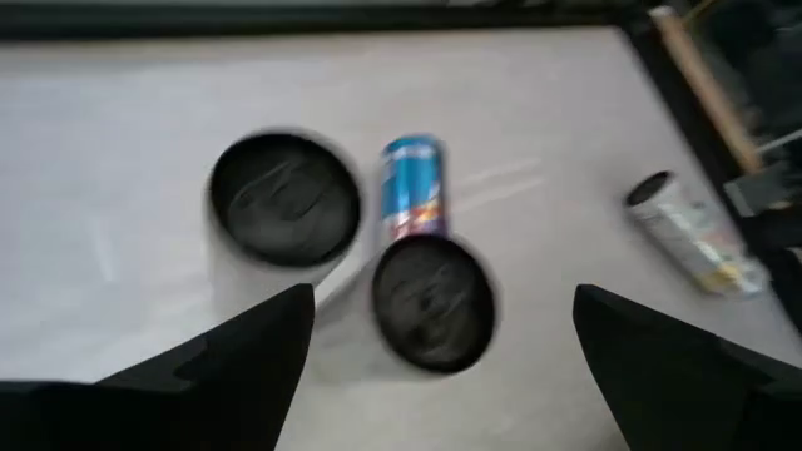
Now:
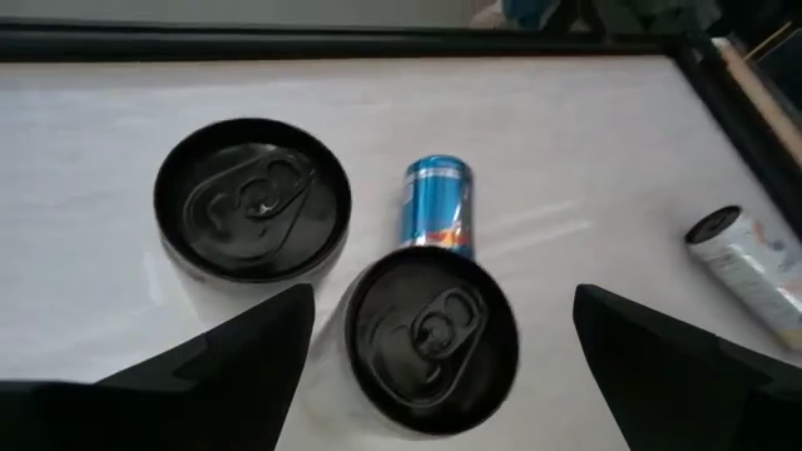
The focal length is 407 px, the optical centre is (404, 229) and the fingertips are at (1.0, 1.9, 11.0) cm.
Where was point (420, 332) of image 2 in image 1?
[425, 300]
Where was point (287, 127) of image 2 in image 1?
[303, 139]
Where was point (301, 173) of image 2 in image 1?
[317, 179]
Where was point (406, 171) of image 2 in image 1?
[383, 150]
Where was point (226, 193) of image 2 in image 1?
[262, 198]
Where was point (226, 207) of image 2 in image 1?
[264, 209]
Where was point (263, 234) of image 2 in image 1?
[297, 231]
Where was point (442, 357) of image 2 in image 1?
[443, 317]
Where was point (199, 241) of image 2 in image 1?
[249, 237]
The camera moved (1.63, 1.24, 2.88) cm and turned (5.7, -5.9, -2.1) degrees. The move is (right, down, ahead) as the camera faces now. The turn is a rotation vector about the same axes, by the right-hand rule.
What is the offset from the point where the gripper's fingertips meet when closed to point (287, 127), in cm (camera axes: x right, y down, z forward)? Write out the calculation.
Same point in image 1: (303, 139)
Lens distortion: small
With the camera's turn undone = (303, 139) rotated by (-5.7, 5.9, 2.1) degrees = (350, 179)
Parallax in x = 350 - 287 = 63 px
Pixels from centre = 350 - 404 = -54 px
Depth = (focal length · move right - pixels from centre · move ahead) / parallax = (407 · 1.63 - (-54) · 2.88) / 63 = (663.41 - (-155.52)) / 63 = 818.93 / 63 = 13.0 cm
Right of the camera = (x - centre x) · depth / focal length = (287 - 404) · 13.0 / 407 = -3.7 cm
Down from the camera = (y - centre y) · depth / focal length = (127 - 229) · 13.0 / 407 = -3.3 cm
From the fingertips = (right, down, depth) - fingertips = (-3.7, -3.3, 13.0) - (1.0, 1.9, 11.0) = (-4.7, -5.2, 2.0) cm
Between the fingers? no
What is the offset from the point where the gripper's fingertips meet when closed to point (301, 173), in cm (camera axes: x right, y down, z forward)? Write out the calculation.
Same point in image 1: (317, 179)
Lens distortion: small
With the camera's turn undone = (317, 179) rotated by (-5.7, 5.9, 2.1) degrees = (362, 218)
Parallax in x = 362 - 301 = 61 px
Pixels from centre = 362 - 404 = -42 px
Depth = (focal length · move right - pixels from centre · move ahead) / parallax = (407 · 1.63 - (-42) · 2.88) / 61 = (663.41 - (-120.96)) / 61 = 784.37 / 61 = 12.9 cm
Right of the camera = (x - centre x) · depth / focal length = (301 - 404) · 12.9 / 407 = -3.3 cm
Down from the camera = (y - centre y) · depth / focal length = (173 - 229) · 12.9 / 407 = -1.8 cm
From the fingertips = (right, down, depth) - fingertips = (-3.3, -1.8, 12.9) - (1.0, 1.9, 11.0) = (-4.3, -3.7, 1.9) cm
Between the fingers? no
